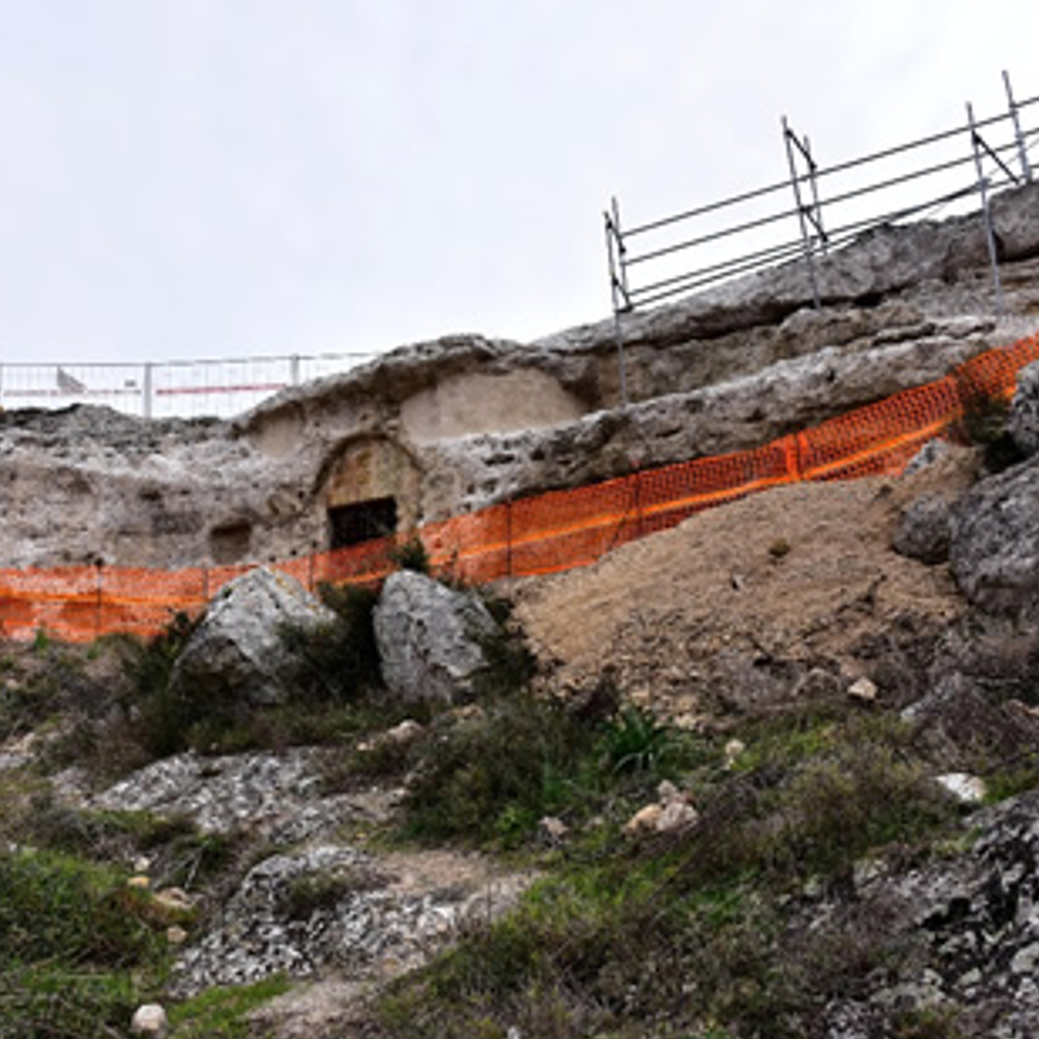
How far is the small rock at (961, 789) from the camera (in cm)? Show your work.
Endpoints: (936, 783), (988, 789)
True size ≈ 19.4 cm
Size in the image = √((988 − 936)² + (789 − 783)²) = 52 px
Focal length ≈ 1070 px
Distance = focal length × true size ÷ size in the image = 1070 × 19.4 ÷ 52 = 399.2 cm
